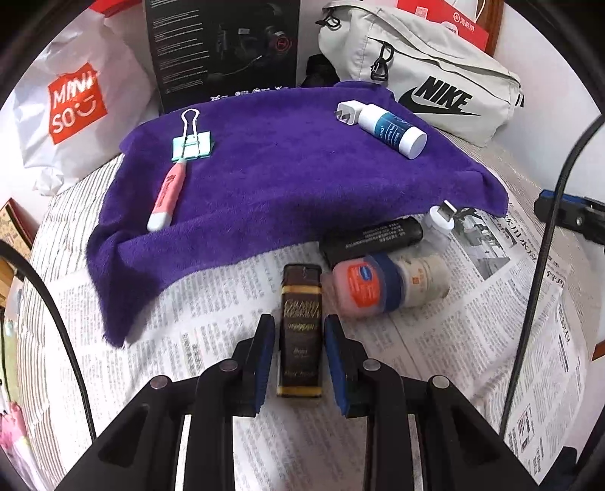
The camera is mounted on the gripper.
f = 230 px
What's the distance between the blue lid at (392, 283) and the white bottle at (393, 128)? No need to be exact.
7in

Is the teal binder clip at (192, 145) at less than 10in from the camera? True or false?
true

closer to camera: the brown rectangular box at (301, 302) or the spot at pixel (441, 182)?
the brown rectangular box at (301, 302)

